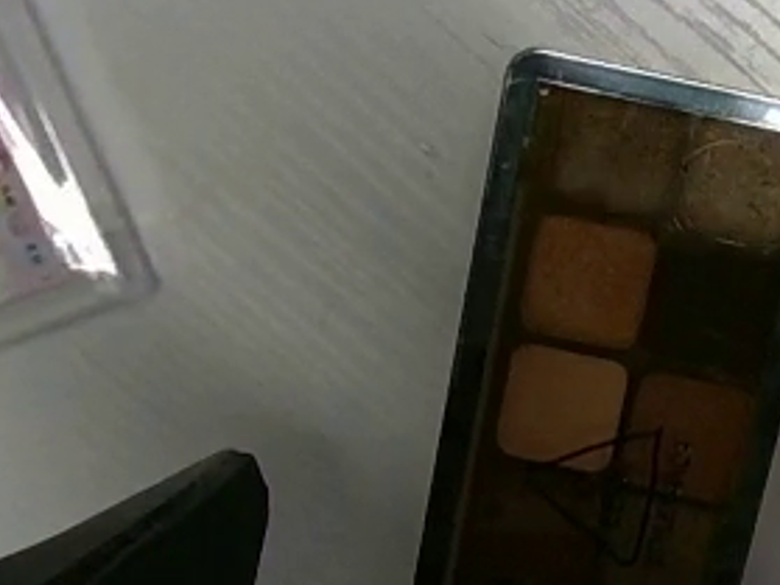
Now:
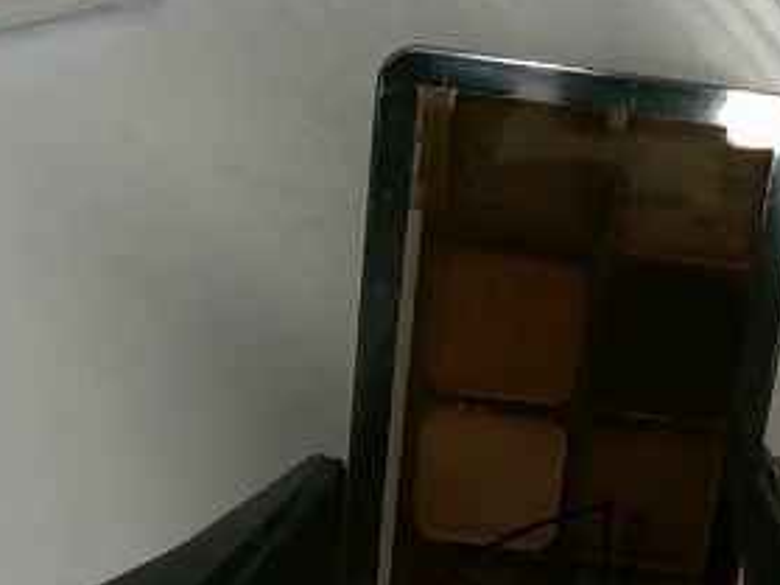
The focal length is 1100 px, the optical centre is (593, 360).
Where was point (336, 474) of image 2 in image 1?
on the gripper
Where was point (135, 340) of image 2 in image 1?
hidden
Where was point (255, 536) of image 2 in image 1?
on the gripper
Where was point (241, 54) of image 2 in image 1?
[236, 321]
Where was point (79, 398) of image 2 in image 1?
out of view
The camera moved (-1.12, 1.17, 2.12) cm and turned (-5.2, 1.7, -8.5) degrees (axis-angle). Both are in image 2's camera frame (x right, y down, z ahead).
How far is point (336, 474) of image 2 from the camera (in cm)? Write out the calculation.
Same point in image 1: it moves with the camera, so can't triangulate
Depth by eye ≈ 13.6 cm
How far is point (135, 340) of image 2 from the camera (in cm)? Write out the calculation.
Same point in image 1: hidden, so can't triangulate
Depth by eye ≈ 16.8 cm
